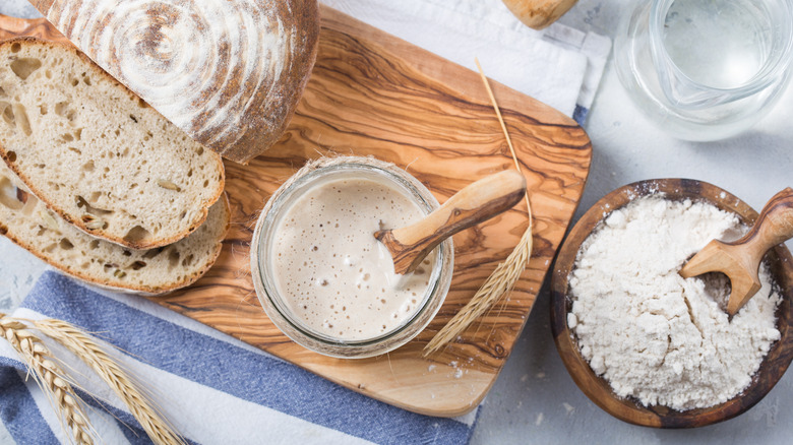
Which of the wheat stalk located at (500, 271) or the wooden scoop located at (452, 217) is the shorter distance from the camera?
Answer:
the wooden scoop
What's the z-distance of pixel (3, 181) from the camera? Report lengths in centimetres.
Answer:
45.9 cm
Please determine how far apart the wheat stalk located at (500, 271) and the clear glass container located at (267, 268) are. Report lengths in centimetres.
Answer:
11.8 cm
